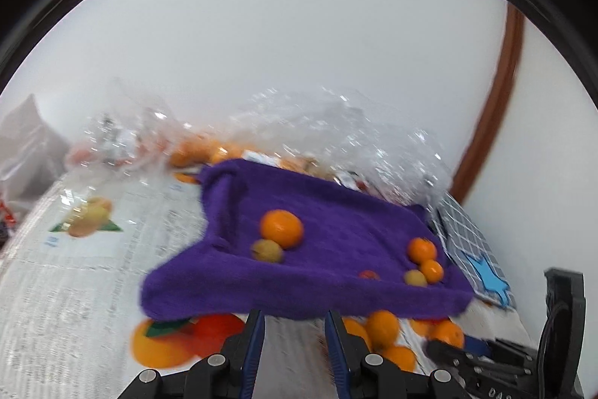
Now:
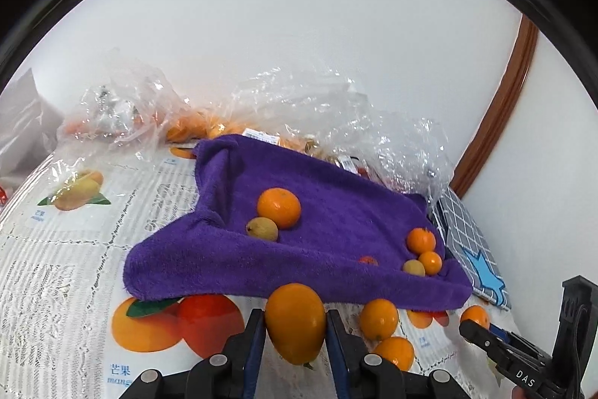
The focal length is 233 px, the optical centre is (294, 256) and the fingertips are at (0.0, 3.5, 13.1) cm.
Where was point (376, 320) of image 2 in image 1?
[378, 331]
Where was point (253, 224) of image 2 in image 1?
[259, 247]
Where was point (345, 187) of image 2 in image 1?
[346, 203]
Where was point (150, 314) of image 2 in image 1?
[166, 334]
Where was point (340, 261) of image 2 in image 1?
[342, 278]
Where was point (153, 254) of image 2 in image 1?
[167, 279]
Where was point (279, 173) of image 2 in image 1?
[282, 195]
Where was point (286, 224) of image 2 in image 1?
[289, 244]
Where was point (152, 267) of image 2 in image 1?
[166, 290]
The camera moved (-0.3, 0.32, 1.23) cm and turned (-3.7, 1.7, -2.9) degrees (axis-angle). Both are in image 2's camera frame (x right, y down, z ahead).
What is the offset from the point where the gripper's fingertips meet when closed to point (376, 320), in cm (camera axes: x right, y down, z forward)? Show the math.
Match in image 1: (378, 331)
Lens distortion: too large to triangulate
Estimated depth ≈ 15.7 cm
Right of the camera ≈ 5.9 cm
Down from the camera ≈ 4.6 cm
From the fingertips = (right, down, depth) - fingertips = (5.9, 4.6, 15.7) - (0.0, 3.5, 13.1) = (5.9, 1.1, 2.6) cm
Would closing now pinch that exact spot? no
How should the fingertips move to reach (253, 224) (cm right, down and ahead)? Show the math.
Match in image 1: (259, 247)
Lens distortion: small
Corrected for the turn = (259, 247) rotated by (3.7, -1.7, 2.9) degrees = (253, 230)
Parallax in y = 230 - 224 = 6 px, too small to triangulate
Estimated depth ≈ 18.0 cm
Right of the camera = (x - centre x) · depth / focal length = (253 - 294) · 18.0 / 233 = -3.2 cm
Down from the camera = (y - centre y) · depth / focal length = (224 - 256) · 18.0 / 233 = -2.5 cm
From the fingertips = (right, down, depth) - fingertips = (-3.2, -2.5, 18.0) - (0.0, 3.5, 13.1) = (-3.2, -6.0, 4.9) cm
Would closing now pinch that exact spot? no
